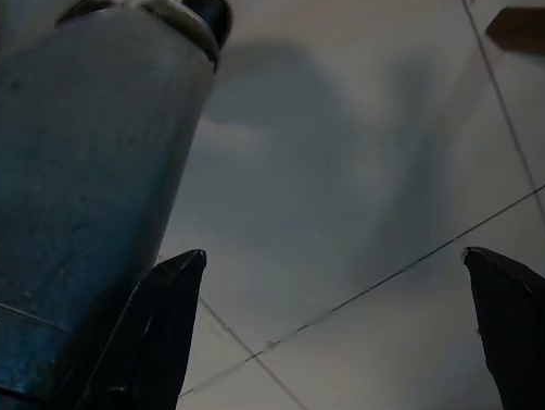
does the surface at [485, 8] sit further than 10 inches away from the lens
Write 1 for yes and 0 for no.
1
Relative to the camera, is the surface at [365, 129] nearer than the surface at [38, 377]? Write 1 for yes and 0 for no.
0
the surface at [496, 292] or the surface at [512, 52] nearer to camera
surface at [496, 292]
Along the viewing direction, how far away is the surface at [51, 363] (inches)? Round it. Digits only.
3
